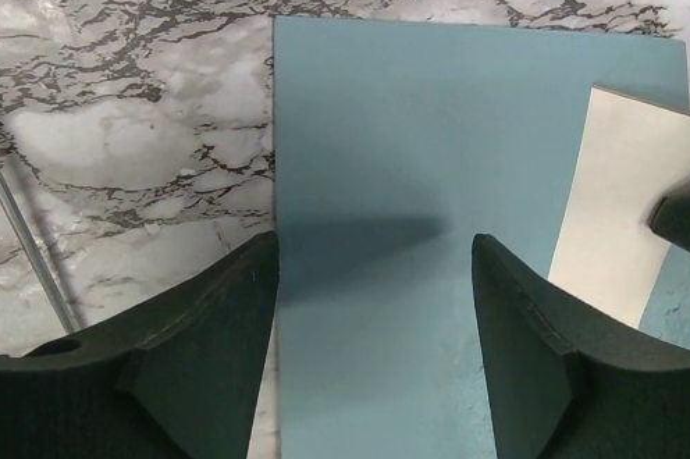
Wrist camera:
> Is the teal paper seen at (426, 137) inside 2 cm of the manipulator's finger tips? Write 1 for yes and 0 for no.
0
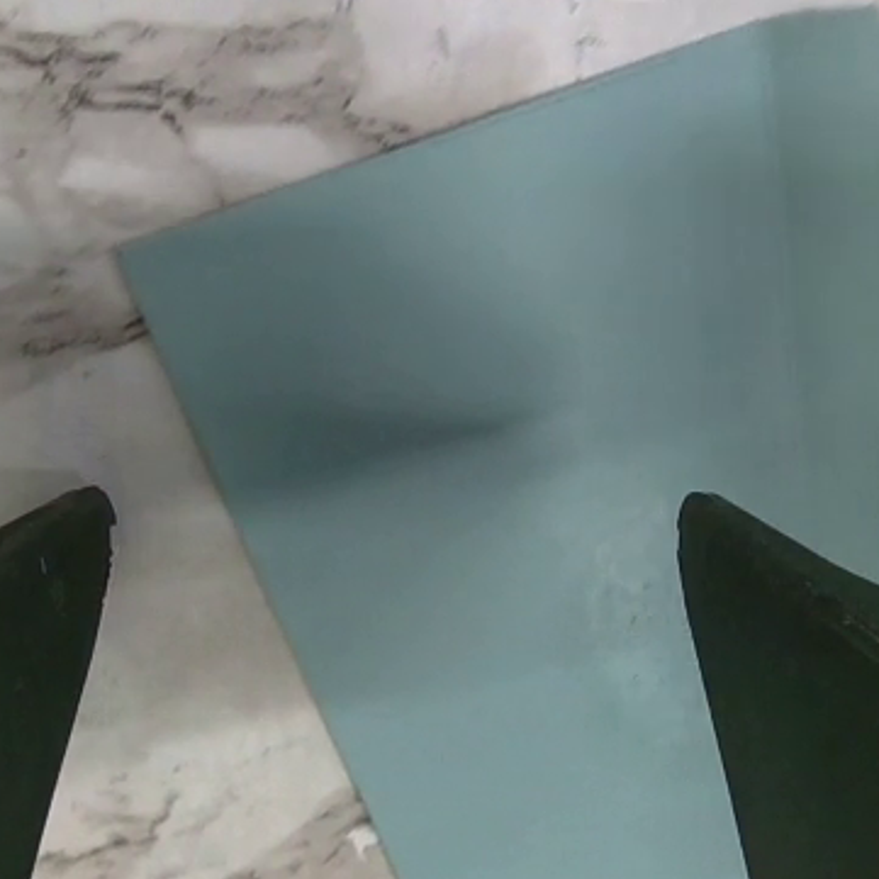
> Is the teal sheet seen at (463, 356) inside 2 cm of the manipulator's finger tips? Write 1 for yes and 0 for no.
0
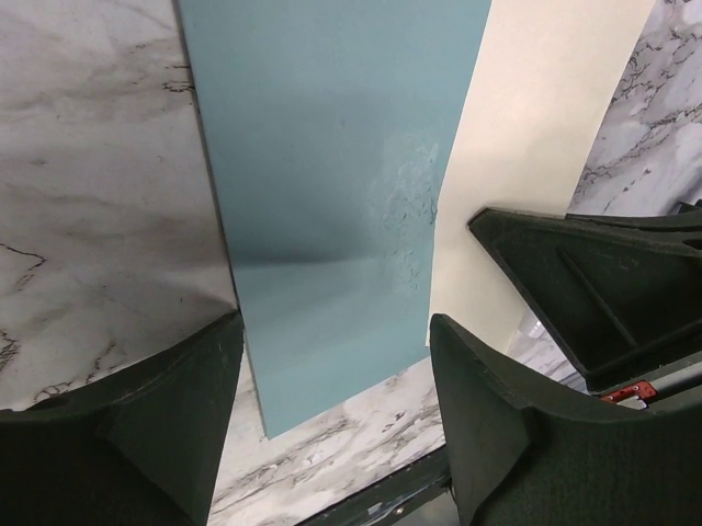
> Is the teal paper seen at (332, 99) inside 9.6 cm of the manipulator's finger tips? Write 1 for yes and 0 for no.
1
